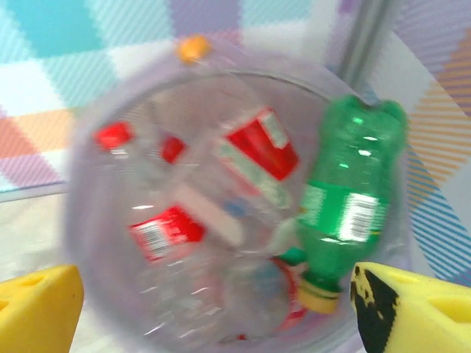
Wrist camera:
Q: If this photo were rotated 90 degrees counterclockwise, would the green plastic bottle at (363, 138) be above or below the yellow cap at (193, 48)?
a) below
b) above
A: b
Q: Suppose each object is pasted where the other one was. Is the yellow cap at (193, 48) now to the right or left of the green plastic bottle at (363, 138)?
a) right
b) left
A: a
